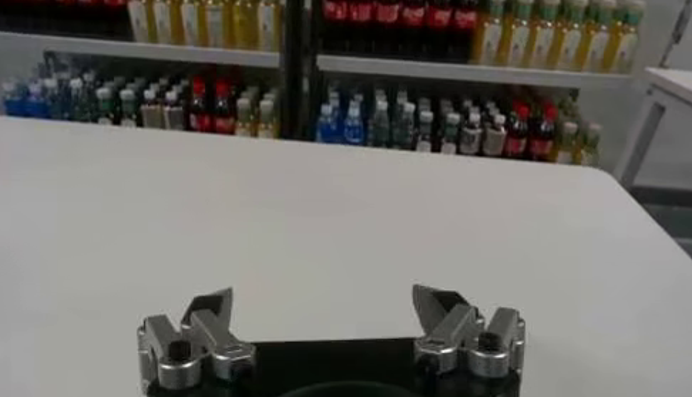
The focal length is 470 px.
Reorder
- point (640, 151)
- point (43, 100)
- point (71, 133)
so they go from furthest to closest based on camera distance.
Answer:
point (43, 100) > point (640, 151) > point (71, 133)

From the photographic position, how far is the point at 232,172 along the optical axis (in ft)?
1.779

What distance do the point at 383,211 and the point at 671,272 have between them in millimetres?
274

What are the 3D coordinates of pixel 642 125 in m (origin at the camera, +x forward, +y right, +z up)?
(1.228, 0.758, 0.184)

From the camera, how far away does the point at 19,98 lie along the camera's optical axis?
1.439m

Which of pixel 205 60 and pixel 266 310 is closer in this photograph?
pixel 266 310

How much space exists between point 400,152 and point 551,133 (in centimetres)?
98.4

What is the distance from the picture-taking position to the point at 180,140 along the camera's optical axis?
0.610 metres

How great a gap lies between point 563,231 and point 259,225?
1.009 ft

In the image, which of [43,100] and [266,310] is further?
[43,100]

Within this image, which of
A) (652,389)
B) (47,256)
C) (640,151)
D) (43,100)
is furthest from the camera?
(43,100)

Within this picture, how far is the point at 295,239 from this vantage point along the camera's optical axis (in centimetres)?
43.8

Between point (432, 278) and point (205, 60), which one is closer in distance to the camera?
point (432, 278)

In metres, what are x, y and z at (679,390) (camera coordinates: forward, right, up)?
(0.316, 0.227, -0.131)

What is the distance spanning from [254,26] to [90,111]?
58.6cm

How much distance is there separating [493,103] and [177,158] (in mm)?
1235

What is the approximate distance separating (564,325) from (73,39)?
1462 millimetres

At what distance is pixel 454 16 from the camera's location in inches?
52.37

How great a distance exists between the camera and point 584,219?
50.9 cm

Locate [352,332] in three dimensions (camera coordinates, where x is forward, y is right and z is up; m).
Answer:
(0.340, 0.004, -0.098)

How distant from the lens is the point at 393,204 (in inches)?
19.97

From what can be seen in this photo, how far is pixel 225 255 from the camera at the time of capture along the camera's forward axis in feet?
1.345

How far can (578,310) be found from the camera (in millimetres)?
381
